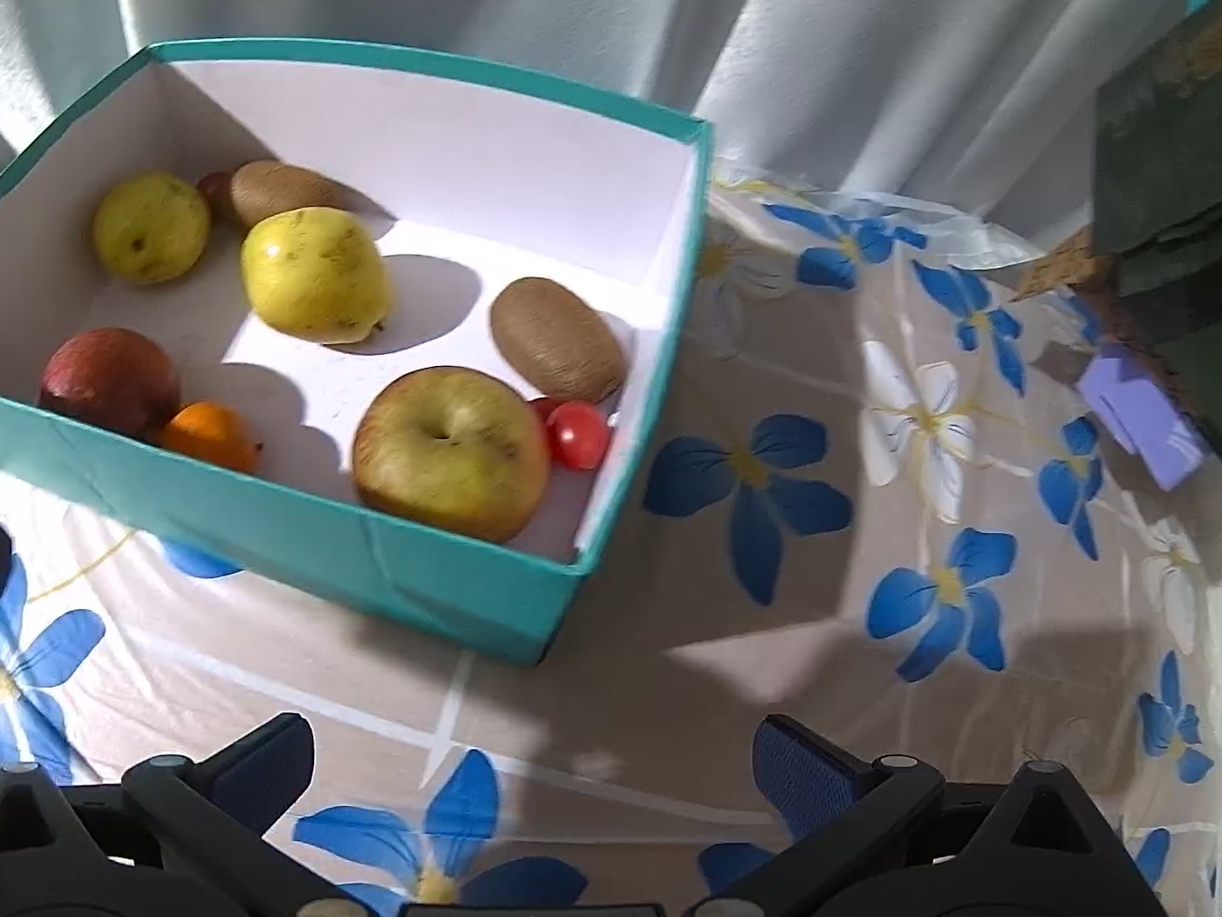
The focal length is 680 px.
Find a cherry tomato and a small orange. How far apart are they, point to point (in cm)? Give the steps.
Cherry tomato: pixel (579, 433), depth ≈ 24.4 cm
Small orange: pixel (209, 433), depth ≈ 23.4 cm
Offset in the image plane ≈ 14.1 cm
Depth offset = 24.4 - 23.4 = 1.0 cm
Straight-line distance = sqrt(offset in the image plane^2 + depth offset^2) = sqrt(14.1^2 + 1.0^2) = 14.1 cm
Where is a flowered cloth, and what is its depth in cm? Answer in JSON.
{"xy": [794, 603], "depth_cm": 27.5}
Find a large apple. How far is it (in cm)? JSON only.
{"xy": [452, 453], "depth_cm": 21.7}
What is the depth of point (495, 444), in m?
0.222
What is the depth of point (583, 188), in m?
0.273
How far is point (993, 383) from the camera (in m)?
0.337
